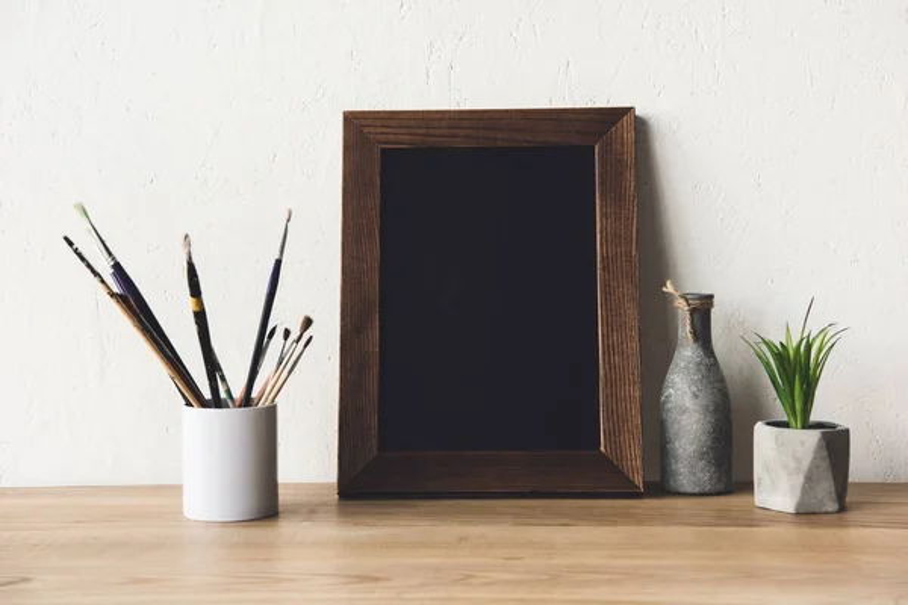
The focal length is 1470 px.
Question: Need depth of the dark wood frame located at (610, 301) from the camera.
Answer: 137.5 centimetres.

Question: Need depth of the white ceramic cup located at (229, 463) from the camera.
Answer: 125.6 centimetres.

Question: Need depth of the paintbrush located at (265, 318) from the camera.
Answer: 129.1 centimetres.

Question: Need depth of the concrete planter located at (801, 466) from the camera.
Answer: 127.0 centimetres.

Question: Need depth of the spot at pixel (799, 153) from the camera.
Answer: 141.3 centimetres.

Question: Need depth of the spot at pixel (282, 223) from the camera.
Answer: 141.8 centimetres.

